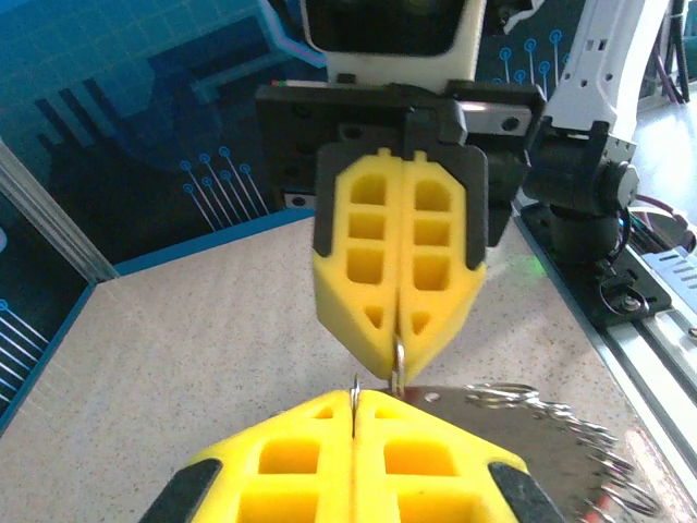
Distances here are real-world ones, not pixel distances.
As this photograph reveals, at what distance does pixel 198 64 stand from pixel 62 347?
0.480m

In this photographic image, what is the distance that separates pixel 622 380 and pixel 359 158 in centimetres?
33.3

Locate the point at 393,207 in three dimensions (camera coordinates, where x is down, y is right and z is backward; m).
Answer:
(-0.016, 0.013, -0.125)

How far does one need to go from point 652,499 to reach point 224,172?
0.681m

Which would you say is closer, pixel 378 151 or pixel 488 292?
pixel 378 151

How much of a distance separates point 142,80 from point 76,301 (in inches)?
16.47

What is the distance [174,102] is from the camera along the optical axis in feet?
2.130

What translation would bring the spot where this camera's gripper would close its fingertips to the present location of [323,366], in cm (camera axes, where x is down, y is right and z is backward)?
(8.0, -2.8, -36.5)

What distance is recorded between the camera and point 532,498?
0.055m

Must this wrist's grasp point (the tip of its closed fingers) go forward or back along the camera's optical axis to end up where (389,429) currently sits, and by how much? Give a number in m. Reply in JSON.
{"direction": "back", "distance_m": 0.021}

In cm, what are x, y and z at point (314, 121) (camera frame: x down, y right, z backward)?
(-4.8, -1.2, -14.5)

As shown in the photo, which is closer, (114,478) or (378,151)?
(378,151)

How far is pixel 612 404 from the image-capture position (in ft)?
1.091

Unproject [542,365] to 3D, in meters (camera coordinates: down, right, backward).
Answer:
(0.093, 0.174, -0.377)

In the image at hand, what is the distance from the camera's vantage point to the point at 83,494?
433 mm

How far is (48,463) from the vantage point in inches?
18.97

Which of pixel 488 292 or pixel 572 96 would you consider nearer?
pixel 572 96

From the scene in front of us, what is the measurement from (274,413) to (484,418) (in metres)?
0.344

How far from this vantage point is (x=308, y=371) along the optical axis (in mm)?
460

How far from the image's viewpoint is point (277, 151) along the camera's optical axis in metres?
0.157

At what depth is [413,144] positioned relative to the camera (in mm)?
131

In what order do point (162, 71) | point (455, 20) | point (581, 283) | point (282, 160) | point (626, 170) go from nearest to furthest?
1. point (455, 20)
2. point (282, 160)
3. point (626, 170)
4. point (581, 283)
5. point (162, 71)

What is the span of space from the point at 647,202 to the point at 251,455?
0.542 meters

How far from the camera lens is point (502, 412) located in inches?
4.98

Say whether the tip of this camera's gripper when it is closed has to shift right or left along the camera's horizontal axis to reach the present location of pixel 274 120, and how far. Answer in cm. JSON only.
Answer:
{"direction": "left", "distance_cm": 2.7}

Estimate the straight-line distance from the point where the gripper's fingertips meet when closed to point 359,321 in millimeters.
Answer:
28

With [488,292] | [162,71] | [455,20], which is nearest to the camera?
[455,20]
